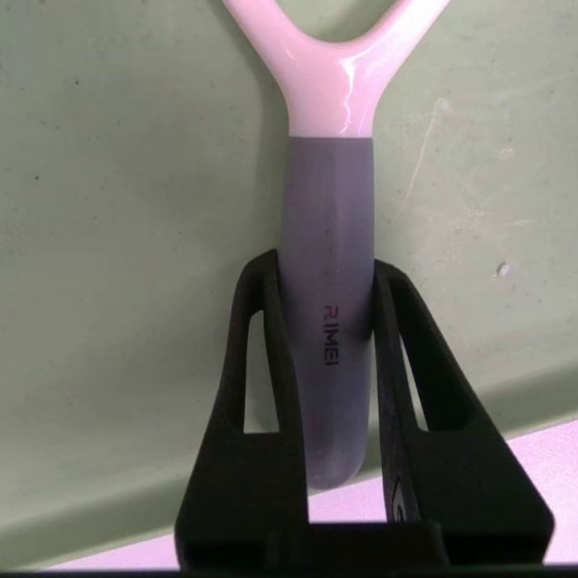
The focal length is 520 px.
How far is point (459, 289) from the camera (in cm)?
13.0
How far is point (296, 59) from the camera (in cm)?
9.7
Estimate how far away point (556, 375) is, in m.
0.139
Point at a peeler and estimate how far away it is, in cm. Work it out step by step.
Pixel: (327, 233)
Opposite edges: (336, 43), (336, 486)
Size in pixels = 486 - 43 = 443 px
Real size: about 9.8 cm
Depth = focal length * real size / size in pixels = 520 * 9.8 / 443 = 11.5 cm
